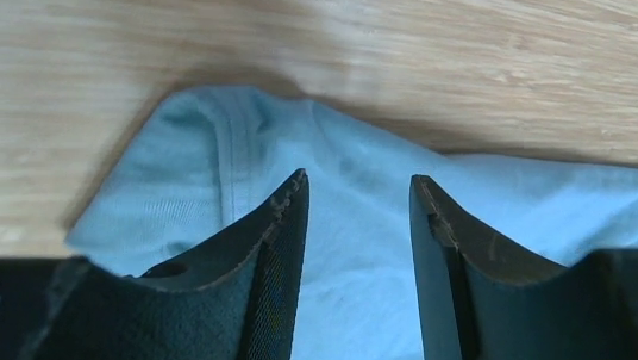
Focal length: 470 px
### The gripper tips — how far from the blue cloth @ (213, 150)? Round it. Reply in plain English.
My estimate: 5 cm.

